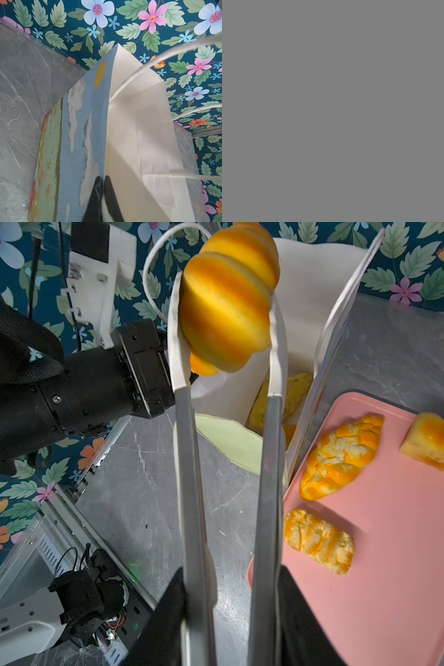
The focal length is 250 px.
Input: Needed: the hand-frame displacement taking the fingertips to the croissant at (227, 299). (Unit: inches)
Output: right by 0.0 inches, up by 3.5 inches, forward by 2.7 inches
Input: What distance lies between the tray at (416, 568) and the tips of the gripper? (Unit: inches)
Output: 16.1 inches
Input: Along the approach direction, how far must the gripper still advance to reach the braided loaf at (339, 456)? (Unit: inches)
Output: 11.6 inches
Input: Which way, and how far, should the hand shift sideways to be centered on the braided loaf at (339, 456)? (Unit: inches)
Output: right by 7.2 inches
